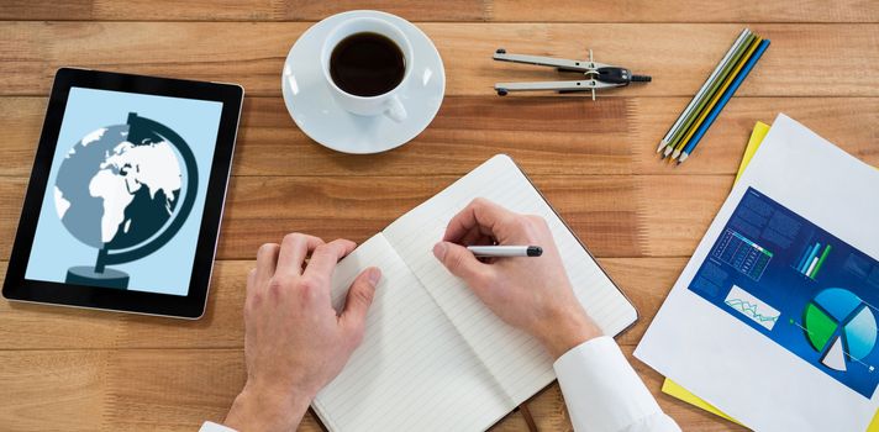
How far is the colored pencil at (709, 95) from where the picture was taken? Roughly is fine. Depth: 85 cm.
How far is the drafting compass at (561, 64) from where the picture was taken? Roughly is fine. Depth: 84 cm.
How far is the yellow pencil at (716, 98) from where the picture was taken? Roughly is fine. Depth: 85 cm.
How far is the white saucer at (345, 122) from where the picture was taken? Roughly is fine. Depth: 79 cm.
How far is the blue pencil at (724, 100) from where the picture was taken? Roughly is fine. Depth: 85 cm.
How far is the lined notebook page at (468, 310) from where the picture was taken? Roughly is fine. Depth: 77 cm.
